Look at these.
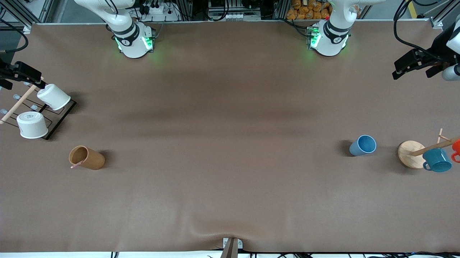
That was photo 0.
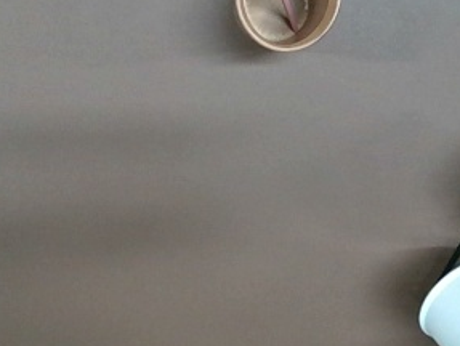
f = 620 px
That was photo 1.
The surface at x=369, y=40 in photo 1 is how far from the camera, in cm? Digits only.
58.9

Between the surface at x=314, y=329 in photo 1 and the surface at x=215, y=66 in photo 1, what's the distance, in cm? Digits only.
29.2

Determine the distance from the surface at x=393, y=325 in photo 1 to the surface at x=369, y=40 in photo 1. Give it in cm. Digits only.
29.7

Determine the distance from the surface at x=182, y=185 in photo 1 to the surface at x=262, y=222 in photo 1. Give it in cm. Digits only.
8.9

